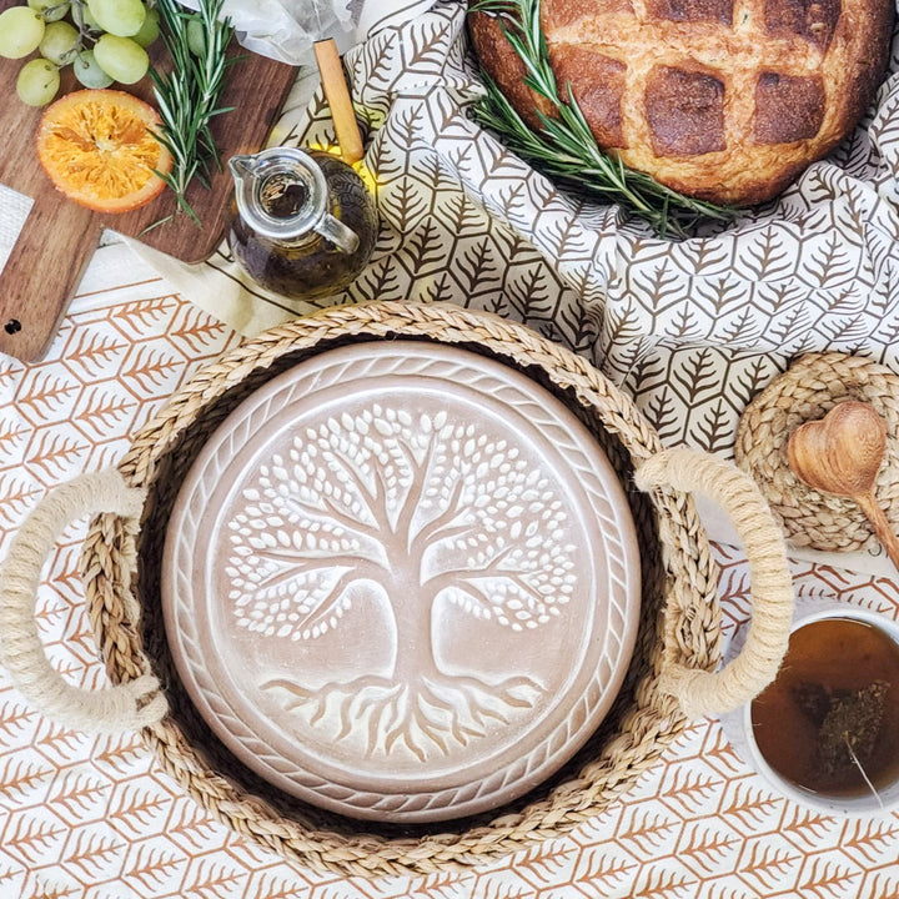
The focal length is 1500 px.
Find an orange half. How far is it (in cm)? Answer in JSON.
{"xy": [103, 150], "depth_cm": 68.0}
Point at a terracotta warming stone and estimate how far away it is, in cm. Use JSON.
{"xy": [402, 581], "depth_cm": 64.1}
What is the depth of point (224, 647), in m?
0.646
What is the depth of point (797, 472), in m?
0.668
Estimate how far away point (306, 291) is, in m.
0.667
